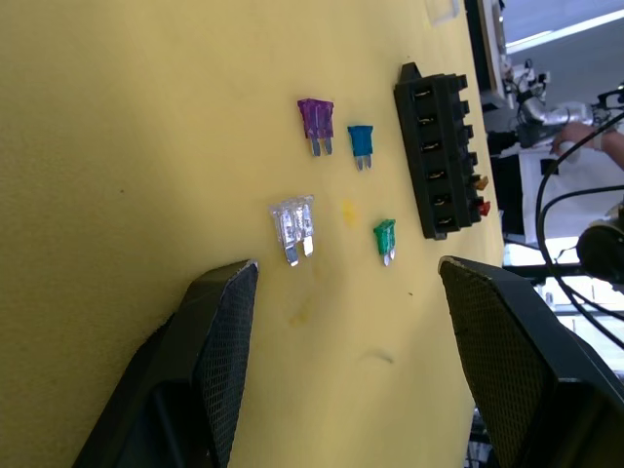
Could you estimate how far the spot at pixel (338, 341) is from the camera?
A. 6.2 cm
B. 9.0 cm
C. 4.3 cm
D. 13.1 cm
D
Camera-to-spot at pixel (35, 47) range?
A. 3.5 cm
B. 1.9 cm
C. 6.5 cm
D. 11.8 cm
C
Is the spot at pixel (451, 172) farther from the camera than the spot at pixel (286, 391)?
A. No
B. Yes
B
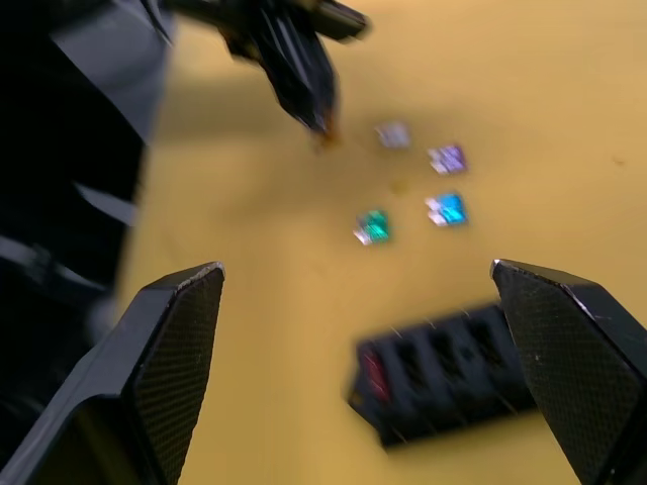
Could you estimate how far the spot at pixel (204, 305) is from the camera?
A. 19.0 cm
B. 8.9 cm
B
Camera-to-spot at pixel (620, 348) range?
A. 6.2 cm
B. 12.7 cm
A
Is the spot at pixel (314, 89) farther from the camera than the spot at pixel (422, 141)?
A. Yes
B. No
B
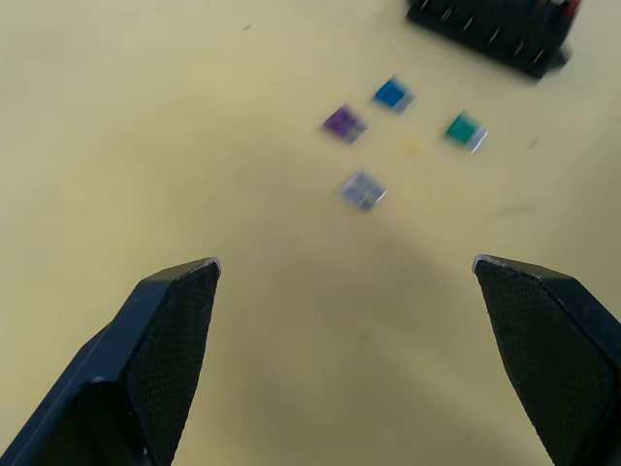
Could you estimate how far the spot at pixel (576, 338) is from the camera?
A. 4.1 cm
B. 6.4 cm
B
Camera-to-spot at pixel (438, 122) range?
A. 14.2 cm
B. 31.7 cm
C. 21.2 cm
C
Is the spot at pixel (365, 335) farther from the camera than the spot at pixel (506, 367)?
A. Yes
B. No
A
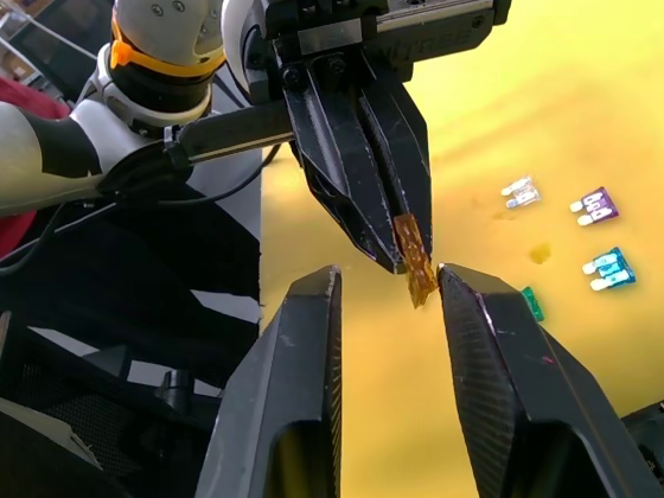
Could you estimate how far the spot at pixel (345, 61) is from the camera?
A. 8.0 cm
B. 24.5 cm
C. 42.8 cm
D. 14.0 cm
D
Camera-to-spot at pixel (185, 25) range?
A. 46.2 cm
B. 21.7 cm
B
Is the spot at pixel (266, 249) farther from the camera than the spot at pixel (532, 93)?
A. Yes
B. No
A
